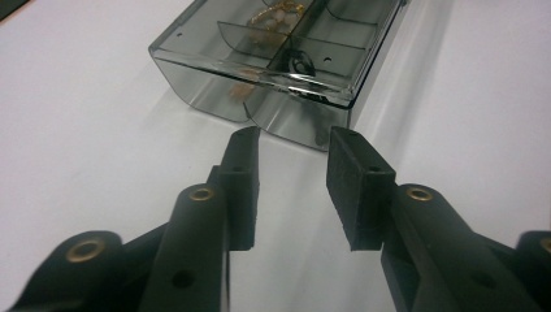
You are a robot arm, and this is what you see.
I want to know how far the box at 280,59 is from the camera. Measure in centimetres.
17.9 cm
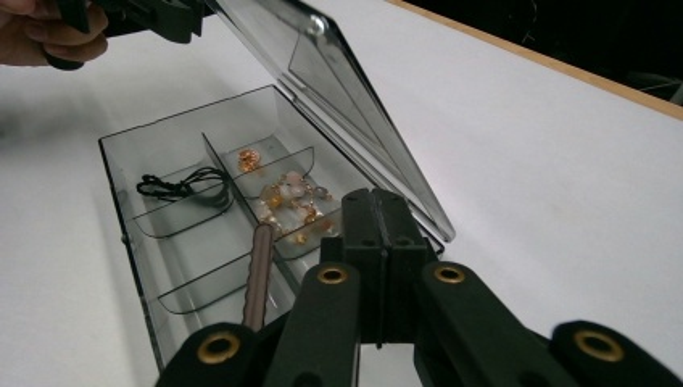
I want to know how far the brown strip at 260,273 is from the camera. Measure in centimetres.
17.5 cm
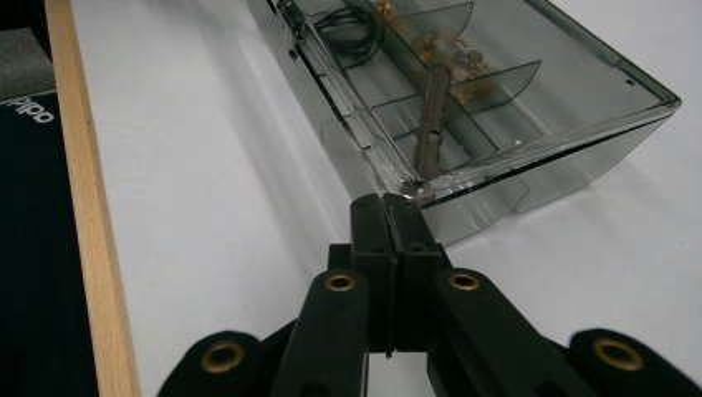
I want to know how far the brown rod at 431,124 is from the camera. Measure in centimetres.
15.7 cm
